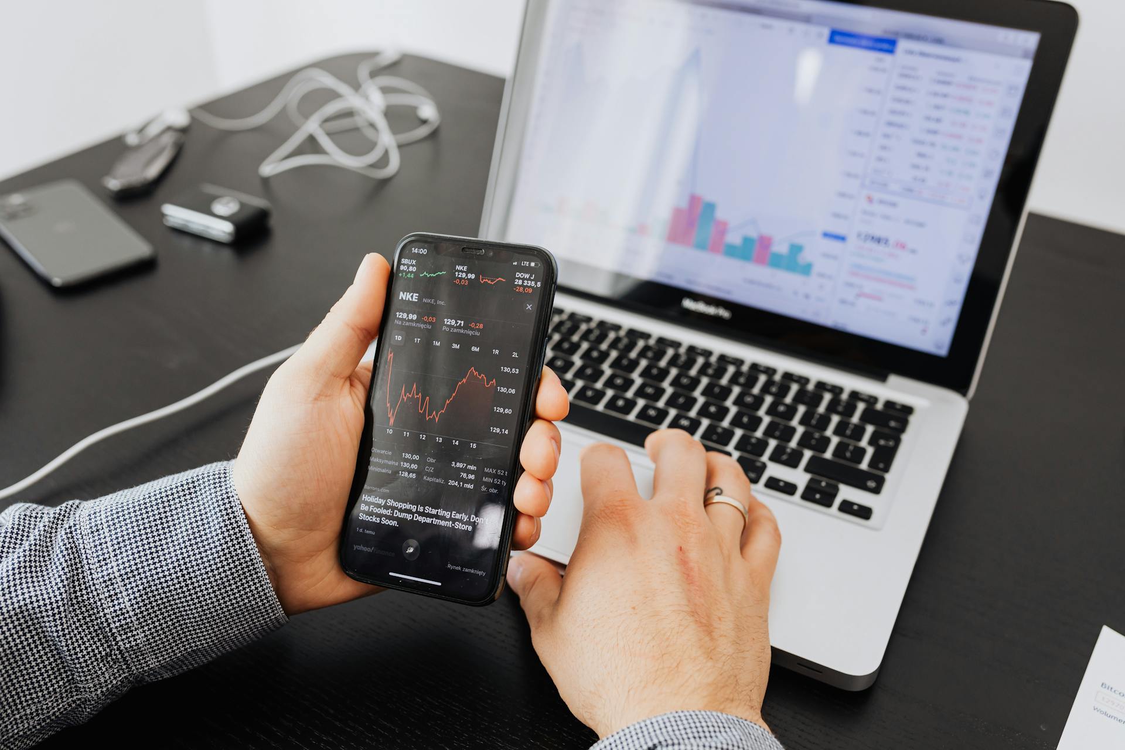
Prompt: distance camera the black laptop keyboard
A. 3.1 inches
B. 12.0 inches
C. 6.1 inches
D. 23.7 inches
Response: D.

Prompt: The spot at pixel (787, 615) to the smartphone seen at (448, 416), how far?
A. 6.6 inches
B. 4.5 inches
Response: A.

Prompt: For my depth test, please say which of the spot at pixel (787, 615) and the spot at pixel (759, 34) is the farther object.
A. the spot at pixel (759, 34)
B. the spot at pixel (787, 615)
Response: A.

